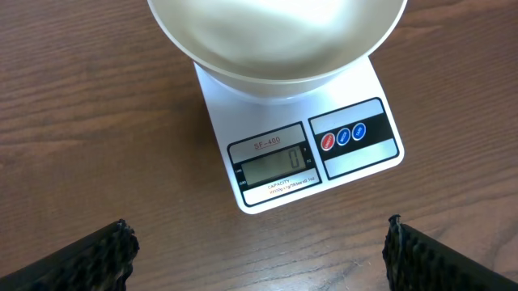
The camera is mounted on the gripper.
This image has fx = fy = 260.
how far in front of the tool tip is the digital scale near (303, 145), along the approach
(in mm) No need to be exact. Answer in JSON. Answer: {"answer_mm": 131}
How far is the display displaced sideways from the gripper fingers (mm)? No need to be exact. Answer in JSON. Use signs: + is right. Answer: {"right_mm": 18}
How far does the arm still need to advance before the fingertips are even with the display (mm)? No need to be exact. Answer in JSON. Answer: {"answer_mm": 122}
